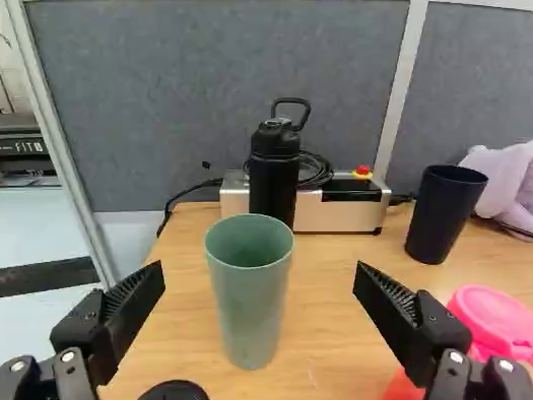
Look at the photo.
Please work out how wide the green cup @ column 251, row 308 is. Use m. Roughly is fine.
0.07 metres
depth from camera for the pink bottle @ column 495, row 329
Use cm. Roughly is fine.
15 centimetres
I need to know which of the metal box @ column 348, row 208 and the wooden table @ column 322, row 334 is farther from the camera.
the metal box
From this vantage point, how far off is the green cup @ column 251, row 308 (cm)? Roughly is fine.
23 centimetres
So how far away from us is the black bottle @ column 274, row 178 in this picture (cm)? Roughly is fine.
33 centimetres
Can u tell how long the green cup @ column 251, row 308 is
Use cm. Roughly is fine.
18 centimetres
